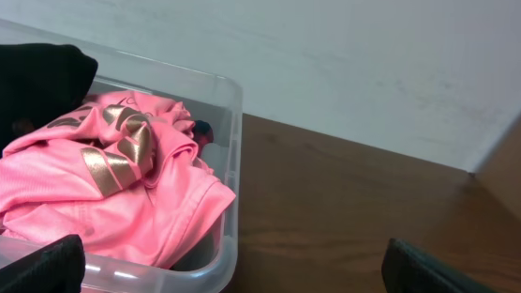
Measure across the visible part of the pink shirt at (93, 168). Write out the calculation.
Physical size: about 12.9 cm
Endpoints: (4, 150), (234, 197)
Size in pixels = sqrt((234 - 4)^2 + (197 - 150)^2) = 235 px
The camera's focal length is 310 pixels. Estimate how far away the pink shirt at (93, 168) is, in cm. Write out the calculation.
Distance = focal length * physical size / size in pixels = 310 * 12.9 / 235 = 17.0 cm
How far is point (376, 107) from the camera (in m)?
0.61
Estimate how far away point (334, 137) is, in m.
0.65
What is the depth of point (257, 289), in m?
0.29
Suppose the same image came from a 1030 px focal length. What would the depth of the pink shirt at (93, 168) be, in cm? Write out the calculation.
Distance = focal length * physical size / size in pixels = 1030 * 12.9 / 235 = 56.5 cm
